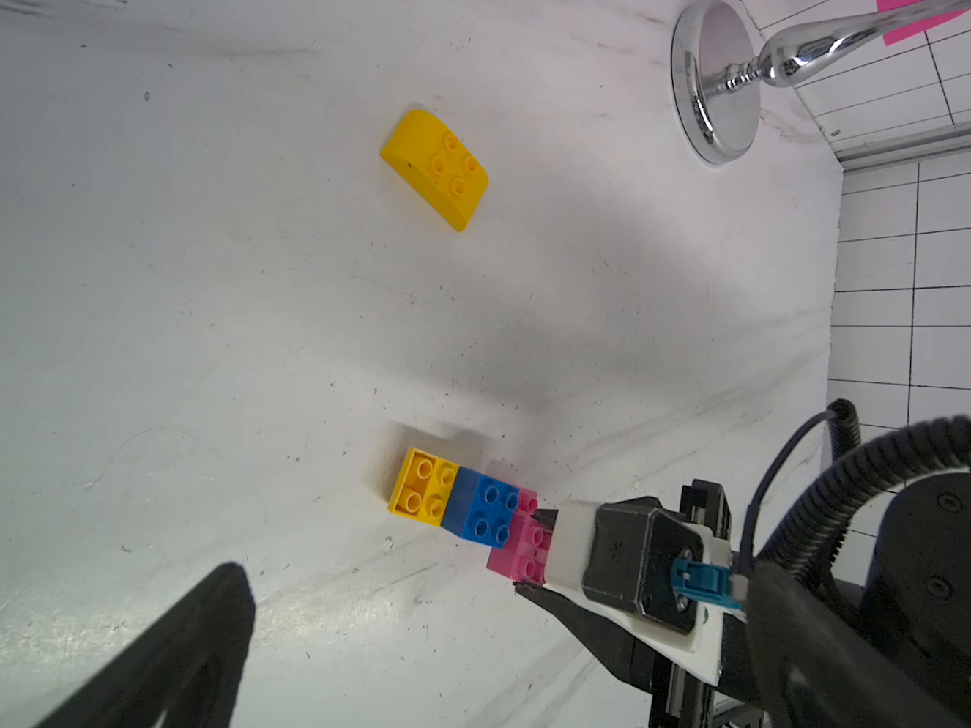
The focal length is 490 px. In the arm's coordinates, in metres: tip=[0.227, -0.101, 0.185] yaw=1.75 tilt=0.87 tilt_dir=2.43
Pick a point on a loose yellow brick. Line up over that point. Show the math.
Loose yellow brick: pixel (436, 179)
Where the gripper would land: (232, 441)
Error right in the picture: about 0.098 m
Error up in the picture: about 0.125 m
Picture right, in the arm's axes = (cos(yaw), sin(yaw)) = (cos(1.75), sin(1.75)) = (-0.178, 0.984)
Picture up, in the arm's axes = (-sin(yaw), cos(yaw)) = (-0.984, -0.178)
Move = error right * picture right + error up * picture up = 0.098 * (-0.178, 0.984) + 0.125 * (-0.984, -0.178) = (-0.140, 0.074) m
Goal = tip + move = (0.227, -0.101) + (-0.140, 0.074) = (0.087, -0.027) m
Length of the move = sqrt((-0.140)^2 + 0.074^2) = 0.158 m
Lined up before the move (within 0.02 m)? 0.158 >= 0.02, so no
